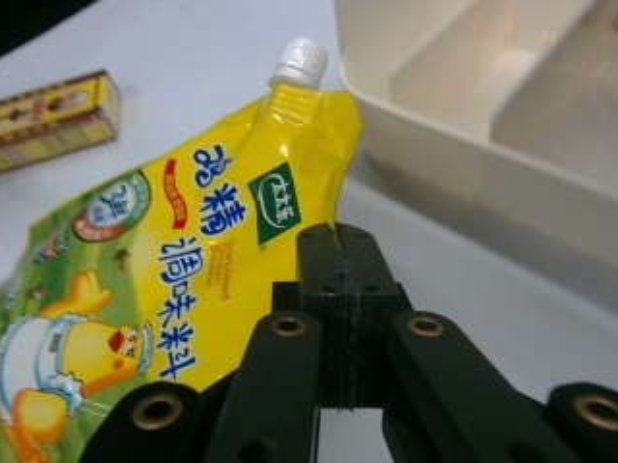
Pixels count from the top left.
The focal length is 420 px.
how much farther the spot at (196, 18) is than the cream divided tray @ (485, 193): 0.189 meters
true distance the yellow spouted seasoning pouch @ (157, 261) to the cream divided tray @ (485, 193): 0.143 meters
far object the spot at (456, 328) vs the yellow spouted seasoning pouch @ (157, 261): the yellow spouted seasoning pouch @ (157, 261)
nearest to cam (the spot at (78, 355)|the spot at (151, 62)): the spot at (78, 355)
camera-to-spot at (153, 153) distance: 0.279 meters
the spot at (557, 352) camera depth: 0.168 meters
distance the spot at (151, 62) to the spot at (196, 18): 0.068 meters
